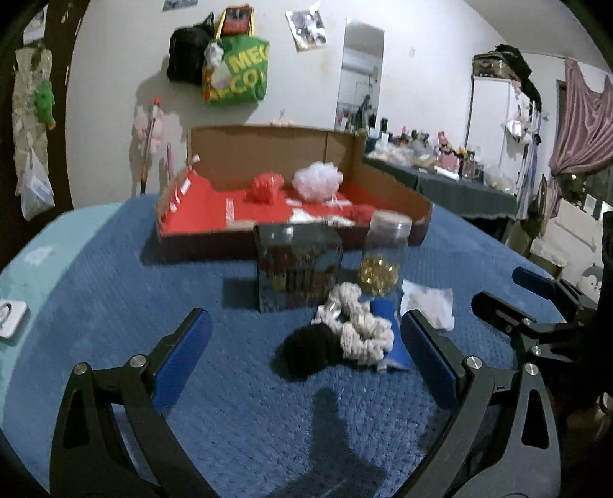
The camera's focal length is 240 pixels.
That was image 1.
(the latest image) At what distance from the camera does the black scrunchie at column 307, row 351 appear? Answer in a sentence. The black scrunchie at column 307, row 351 appears at a camera distance of 13.9cm.
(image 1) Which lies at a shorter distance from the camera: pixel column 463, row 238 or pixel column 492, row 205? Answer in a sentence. Out of pixel column 463, row 238 and pixel column 492, row 205, closest to the camera is pixel column 463, row 238.
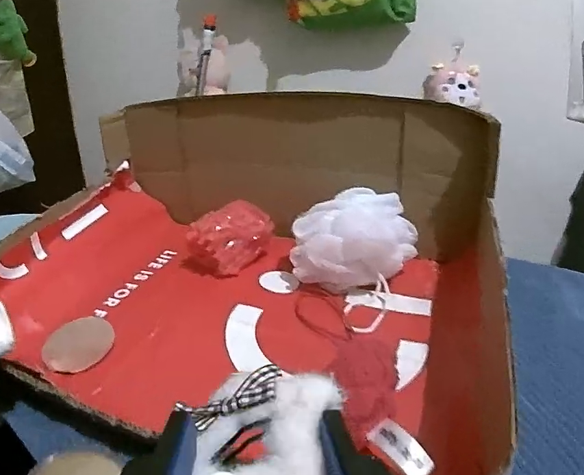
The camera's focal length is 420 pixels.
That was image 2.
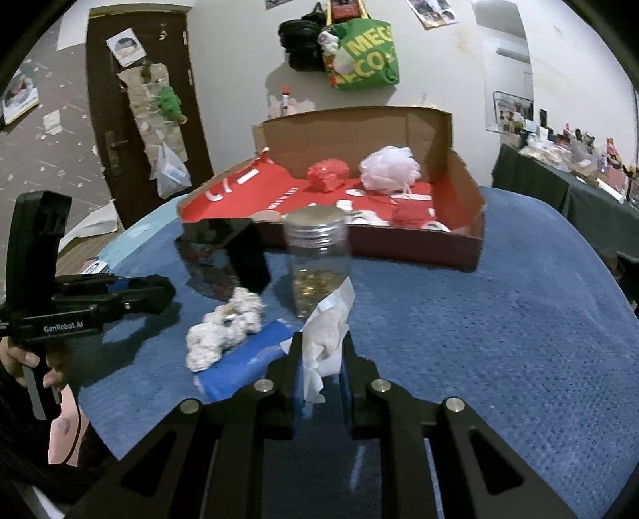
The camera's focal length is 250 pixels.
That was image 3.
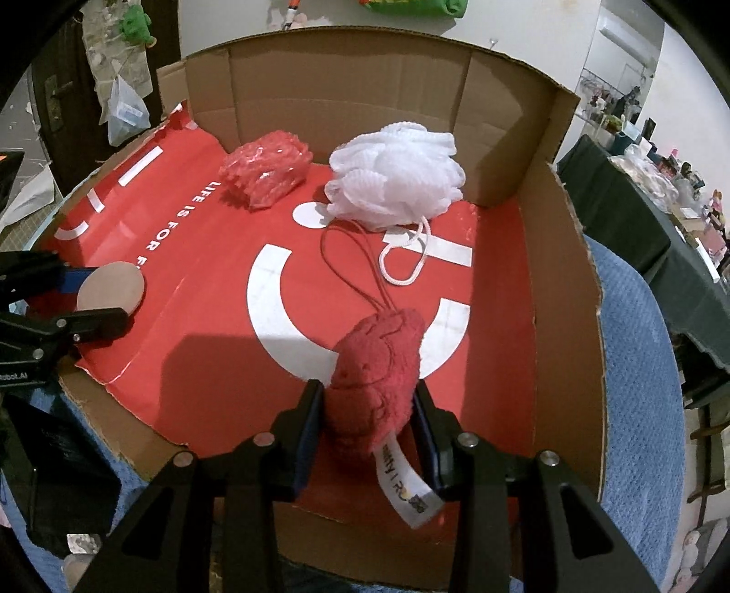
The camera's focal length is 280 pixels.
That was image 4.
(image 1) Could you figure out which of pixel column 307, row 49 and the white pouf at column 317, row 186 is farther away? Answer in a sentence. Measured from the camera, the farther of pixel column 307, row 49 and the white pouf at column 317, row 186 is pixel column 307, row 49.
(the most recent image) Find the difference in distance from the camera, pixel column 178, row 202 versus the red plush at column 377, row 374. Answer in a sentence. Taking the red plush at column 377, row 374 as the reference, pixel column 178, row 202 is farther away by 9.8cm.
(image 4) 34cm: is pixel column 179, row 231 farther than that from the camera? no
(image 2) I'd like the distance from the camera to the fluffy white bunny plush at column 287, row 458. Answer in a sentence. Measured from the camera, the fluffy white bunny plush at column 287, row 458 is 9.9cm away.
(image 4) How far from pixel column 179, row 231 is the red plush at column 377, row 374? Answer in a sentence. Measured in 3D, the distance from the red plush at column 377, row 374 to pixel column 179, row 231 is 19.3cm.
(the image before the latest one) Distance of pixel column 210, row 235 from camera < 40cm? yes
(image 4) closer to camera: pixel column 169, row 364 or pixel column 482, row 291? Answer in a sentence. Checking pixel column 169, row 364 against pixel column 482, row 291, the one with less depth is pixel column 169, row 364.
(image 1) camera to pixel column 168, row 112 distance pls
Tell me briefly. The depth of pixel column 168, row 112 is 97.4cm.
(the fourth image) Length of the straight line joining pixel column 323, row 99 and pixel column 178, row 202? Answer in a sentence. Measured point to point, pixel column 323, row 99 and pixel column 178, row 202 are 15.9cm apart.
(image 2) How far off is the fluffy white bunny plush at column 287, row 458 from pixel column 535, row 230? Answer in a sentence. The vector from pixel column 535, row 230 to the fluffy white bunny plush at column 287, row 458 has a length of 128.0cm.
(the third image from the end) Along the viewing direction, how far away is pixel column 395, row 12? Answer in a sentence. The range from the camera to pixel column 395, row 12 is 93.6cm.
